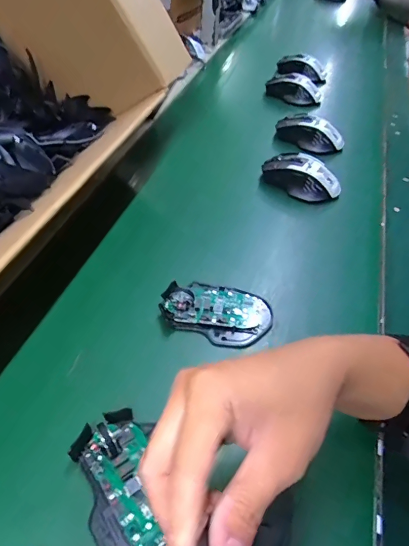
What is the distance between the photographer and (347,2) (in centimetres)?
143.8

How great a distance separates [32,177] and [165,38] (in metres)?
0.374

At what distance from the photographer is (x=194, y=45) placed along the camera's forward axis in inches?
34.62

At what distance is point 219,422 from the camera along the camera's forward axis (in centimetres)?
19.4

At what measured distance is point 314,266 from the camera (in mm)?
589

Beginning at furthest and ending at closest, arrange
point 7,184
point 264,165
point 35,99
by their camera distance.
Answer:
point 264,165 > point 35,99 > point 7,184

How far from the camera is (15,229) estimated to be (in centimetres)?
39.2

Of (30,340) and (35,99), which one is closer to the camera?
(30,340)

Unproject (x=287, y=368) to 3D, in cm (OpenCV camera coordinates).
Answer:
(5.0, 5.8, 23.3)

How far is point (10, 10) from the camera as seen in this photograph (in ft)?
1.767

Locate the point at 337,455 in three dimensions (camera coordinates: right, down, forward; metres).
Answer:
(0.118, 0.162, 0.343)

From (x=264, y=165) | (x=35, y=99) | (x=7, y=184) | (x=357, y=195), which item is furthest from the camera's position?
(x=357, y=195)

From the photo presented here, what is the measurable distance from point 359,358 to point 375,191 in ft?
1.601

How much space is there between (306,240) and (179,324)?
26.8 cm

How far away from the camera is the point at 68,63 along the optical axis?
1.934ft

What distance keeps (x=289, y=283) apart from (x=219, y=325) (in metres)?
0.240

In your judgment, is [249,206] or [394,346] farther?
[249,206]

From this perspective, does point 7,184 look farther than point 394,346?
Yes

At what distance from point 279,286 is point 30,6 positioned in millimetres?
534

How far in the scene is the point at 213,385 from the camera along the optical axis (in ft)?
0.665

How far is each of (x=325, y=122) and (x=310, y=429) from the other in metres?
0.560

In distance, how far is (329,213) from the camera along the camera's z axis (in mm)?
559

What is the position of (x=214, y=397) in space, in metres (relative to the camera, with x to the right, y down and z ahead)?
(0.005, 0.064, 0.199)
